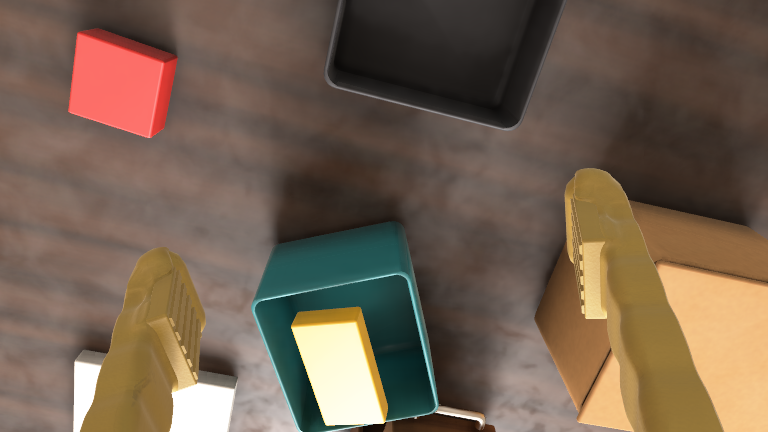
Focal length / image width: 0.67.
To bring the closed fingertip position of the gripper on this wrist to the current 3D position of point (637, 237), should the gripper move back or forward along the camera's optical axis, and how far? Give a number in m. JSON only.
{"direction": "back", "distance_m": 0.044}

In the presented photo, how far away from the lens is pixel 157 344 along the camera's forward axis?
0.140 meters

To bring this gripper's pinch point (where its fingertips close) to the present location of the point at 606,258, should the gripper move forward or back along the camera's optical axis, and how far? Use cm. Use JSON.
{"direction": "back", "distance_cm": 4.5}

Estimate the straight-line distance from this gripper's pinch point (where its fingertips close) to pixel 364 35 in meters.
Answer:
0.257

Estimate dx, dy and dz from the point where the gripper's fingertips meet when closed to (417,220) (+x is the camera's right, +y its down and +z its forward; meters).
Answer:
(0.032, -0.008, 0.279)

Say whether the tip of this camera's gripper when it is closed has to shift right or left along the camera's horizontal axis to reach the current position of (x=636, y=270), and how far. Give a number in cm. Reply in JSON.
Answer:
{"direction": "right", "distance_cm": 6.0}

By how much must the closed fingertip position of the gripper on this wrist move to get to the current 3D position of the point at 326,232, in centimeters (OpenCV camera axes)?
(-4.8, 0.3, 28.2)

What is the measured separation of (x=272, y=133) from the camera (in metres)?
0.420

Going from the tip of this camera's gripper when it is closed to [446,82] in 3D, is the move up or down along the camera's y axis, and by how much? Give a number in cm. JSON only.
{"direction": "up", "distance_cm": 11.5}

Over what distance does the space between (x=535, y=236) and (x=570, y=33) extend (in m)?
0.172

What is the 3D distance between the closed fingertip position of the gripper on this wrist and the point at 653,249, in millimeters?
254

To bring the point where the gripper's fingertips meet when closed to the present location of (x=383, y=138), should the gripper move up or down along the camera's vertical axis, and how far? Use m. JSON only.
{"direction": "up", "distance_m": 0.075}

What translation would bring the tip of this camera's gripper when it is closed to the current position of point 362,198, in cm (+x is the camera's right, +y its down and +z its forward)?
(-1.6, -2.7, 26.9)

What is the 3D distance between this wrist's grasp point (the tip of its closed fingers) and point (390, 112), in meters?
0.257

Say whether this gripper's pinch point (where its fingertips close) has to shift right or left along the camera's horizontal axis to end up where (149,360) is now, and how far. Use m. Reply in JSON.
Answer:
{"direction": "left", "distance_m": 0.056}

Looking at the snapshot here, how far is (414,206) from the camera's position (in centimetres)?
45.0

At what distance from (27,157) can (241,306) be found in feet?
0.705

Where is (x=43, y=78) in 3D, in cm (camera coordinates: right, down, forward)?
(-26.1, -10.5, 39.9)

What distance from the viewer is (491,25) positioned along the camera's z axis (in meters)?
0.387

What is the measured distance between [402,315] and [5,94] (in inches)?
14.72
